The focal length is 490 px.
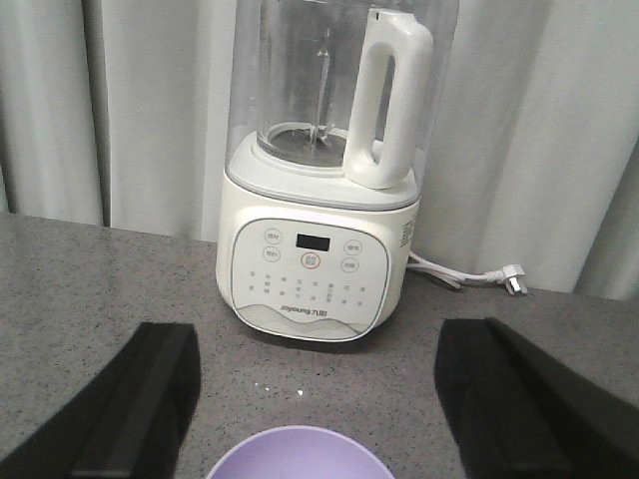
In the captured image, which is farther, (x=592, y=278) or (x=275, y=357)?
(x=592, y=278)

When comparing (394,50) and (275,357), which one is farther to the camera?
(275,357)

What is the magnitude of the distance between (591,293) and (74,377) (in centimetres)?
63.2

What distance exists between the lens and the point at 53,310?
20.34 inches

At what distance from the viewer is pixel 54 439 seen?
72mm

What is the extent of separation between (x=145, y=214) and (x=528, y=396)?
0.64 metres

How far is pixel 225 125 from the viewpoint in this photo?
1.948 ft

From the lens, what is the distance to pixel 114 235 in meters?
0.66

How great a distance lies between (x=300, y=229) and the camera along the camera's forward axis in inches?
17.19

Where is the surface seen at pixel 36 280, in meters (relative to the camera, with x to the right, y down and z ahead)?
(-0.319, 0.064, 0.555)

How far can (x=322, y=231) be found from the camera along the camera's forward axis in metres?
0.44

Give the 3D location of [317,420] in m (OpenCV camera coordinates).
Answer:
(-0.004, 0.173, 0.433)

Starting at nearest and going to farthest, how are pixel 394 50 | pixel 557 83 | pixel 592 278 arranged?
pixel 394 50 < pixel 557 83 < pixel 592 278

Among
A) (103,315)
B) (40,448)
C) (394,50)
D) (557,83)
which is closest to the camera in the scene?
(40,448)

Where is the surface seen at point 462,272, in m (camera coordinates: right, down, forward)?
(0.191, 0.067, 0.669)

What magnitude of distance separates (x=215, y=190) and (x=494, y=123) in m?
0.35

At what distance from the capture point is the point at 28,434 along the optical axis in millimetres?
389

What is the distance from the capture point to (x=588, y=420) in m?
0.07

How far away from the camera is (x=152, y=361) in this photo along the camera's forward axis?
0.09m

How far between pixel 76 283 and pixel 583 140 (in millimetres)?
607

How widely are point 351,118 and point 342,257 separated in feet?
0.42

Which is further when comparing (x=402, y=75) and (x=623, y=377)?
(x=623, y=377)

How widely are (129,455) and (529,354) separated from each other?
0.07 m
